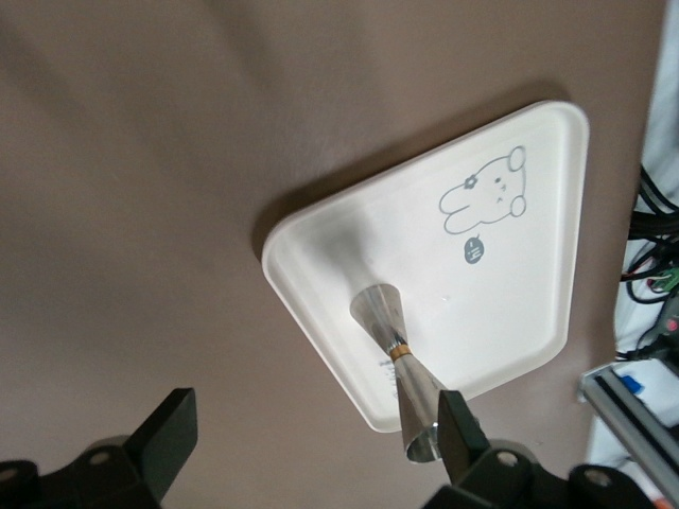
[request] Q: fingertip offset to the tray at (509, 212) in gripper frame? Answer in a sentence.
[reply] The tray at (509, 212) is 13.0 cm right, 8.4 cm up and 13.8 cm forward.
